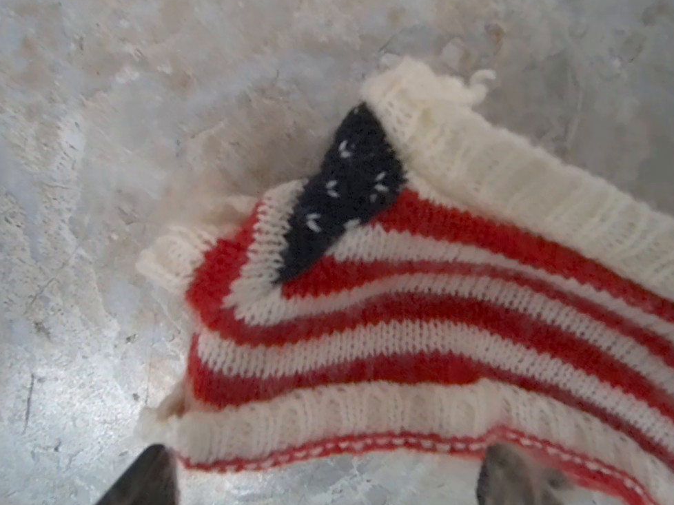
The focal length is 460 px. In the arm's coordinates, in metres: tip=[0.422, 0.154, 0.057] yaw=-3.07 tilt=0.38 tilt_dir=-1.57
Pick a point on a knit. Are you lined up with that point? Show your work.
Knit: at (445, 297)
Where the gripper would land: (310, 436)
Offset right in the image ~ 0.034 m
Offset up in the image ~ 0.027 m
Image right, in the arm's axes = (cos(yaw), sin(yaw)) = (cos(-3.07), sin(-3.07)) = (-0.997, -0.072)
Image up, in the arm's axes = (-sin(yaw), cos(yaw)) = (0.072, -0.997)
Move = offset right * image right + offset up * image up = 0.034 * (-0.997, -0.072) + 0.027 * (0.072, -0.997) = (-0.032, -0.029) m
New position = tip + move = (0.422, 0.154) + (-0.032, -0.029) = (0.390, 0.125) m
Length of the move = sqrt((-0.032)**2 + (-0.029)**2) = 0.043 m
Lined up (within 0.02 m)? 0.043 >= 0.02, so no
